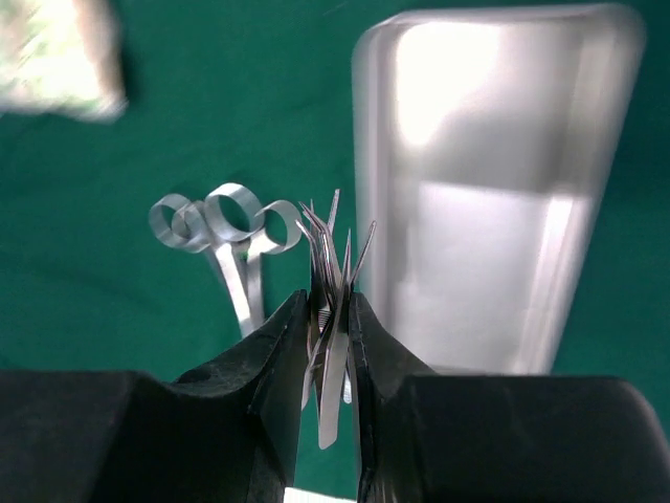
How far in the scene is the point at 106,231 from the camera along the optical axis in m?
0.260

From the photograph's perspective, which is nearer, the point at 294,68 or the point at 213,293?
the point at 294,68

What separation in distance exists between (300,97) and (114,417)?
179 millimetres

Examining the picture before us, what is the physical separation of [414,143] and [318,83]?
0.051 m

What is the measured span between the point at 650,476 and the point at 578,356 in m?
0.227

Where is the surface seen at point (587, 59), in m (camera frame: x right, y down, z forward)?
(0.094, -0.073, 0.157)

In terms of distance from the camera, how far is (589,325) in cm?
21.3

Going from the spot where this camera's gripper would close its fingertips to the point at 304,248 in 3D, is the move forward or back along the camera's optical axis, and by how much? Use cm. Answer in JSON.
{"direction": "forward", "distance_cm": 8.3}

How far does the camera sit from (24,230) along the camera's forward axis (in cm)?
27.7

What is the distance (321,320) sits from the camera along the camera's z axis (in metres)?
0.124

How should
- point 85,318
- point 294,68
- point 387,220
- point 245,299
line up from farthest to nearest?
point 85,318 → point 245,299 → point 387,220 → point 294,68

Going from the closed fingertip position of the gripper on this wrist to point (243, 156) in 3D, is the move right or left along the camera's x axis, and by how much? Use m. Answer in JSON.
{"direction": "left", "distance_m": 0.046}

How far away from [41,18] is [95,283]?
17.0 cm

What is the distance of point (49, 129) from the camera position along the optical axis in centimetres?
23.1

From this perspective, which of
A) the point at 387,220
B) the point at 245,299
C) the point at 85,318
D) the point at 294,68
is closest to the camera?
the point at 294,68

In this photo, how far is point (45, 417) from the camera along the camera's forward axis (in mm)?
32

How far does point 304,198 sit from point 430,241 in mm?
69

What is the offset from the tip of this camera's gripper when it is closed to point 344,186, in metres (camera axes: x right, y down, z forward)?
(0.006, -0.050, 0.058)

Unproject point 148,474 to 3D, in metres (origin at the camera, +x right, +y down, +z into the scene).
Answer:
(-0.014, 0.016, 0.029)

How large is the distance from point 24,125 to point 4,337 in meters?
0.215

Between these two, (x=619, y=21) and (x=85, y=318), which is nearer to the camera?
(x=619, y=21)

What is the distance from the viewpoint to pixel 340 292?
0.454ft

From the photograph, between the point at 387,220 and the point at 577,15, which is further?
the point at 387,220

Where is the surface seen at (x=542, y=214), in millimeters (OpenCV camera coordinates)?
(93, -16, 191)

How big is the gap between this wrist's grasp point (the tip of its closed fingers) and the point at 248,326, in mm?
133

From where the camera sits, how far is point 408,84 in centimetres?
17.7

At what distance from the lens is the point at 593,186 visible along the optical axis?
17.9 cm
